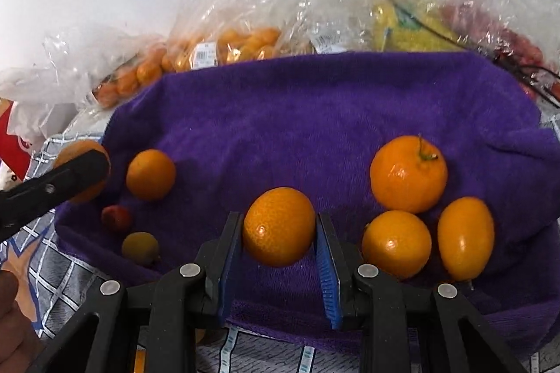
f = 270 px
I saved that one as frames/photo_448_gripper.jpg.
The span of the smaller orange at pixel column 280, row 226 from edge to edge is 1.2 inches.
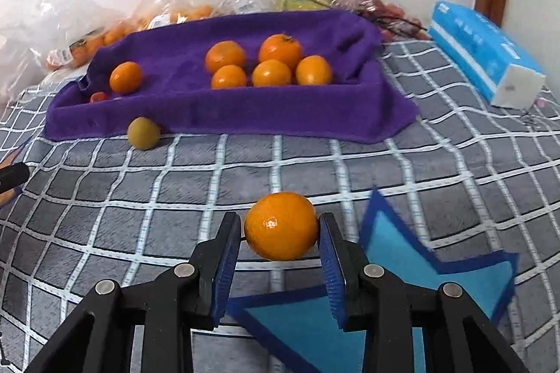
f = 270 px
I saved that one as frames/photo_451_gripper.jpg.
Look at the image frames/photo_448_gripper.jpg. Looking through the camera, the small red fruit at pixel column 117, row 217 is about 6.6 inches away.
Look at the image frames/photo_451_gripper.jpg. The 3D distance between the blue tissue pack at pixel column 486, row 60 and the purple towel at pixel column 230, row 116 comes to 10.3 inches.
